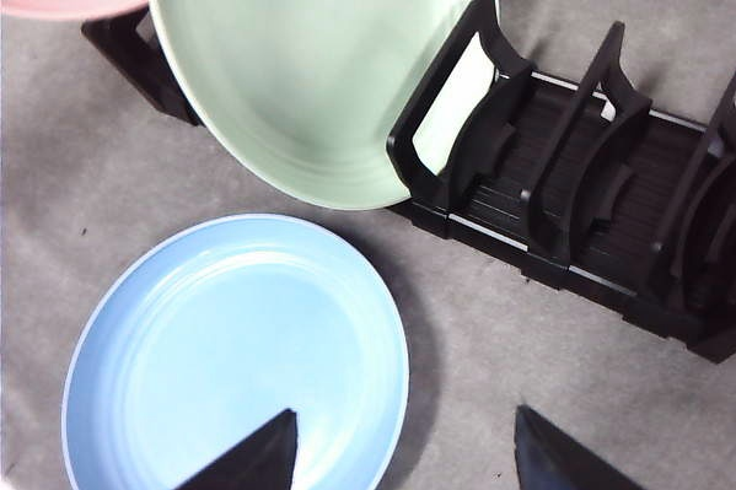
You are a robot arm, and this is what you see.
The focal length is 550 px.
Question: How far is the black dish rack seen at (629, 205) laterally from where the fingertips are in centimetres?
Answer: right: 12.5

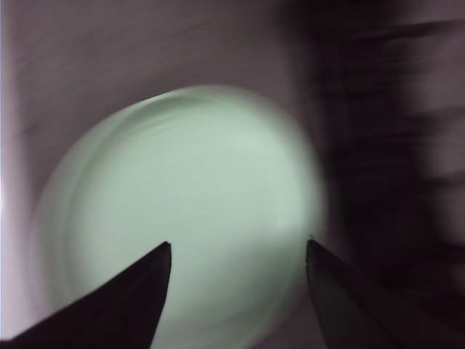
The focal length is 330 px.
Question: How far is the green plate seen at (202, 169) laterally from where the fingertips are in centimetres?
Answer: left: 3.2

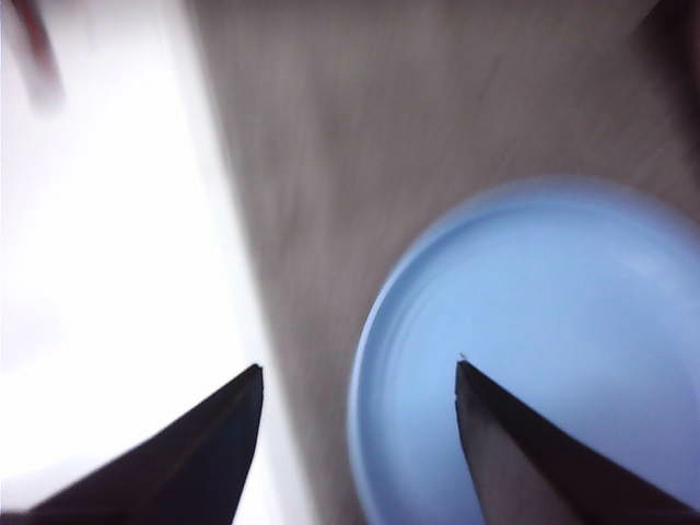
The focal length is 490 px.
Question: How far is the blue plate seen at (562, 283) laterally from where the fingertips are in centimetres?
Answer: right: 10.0

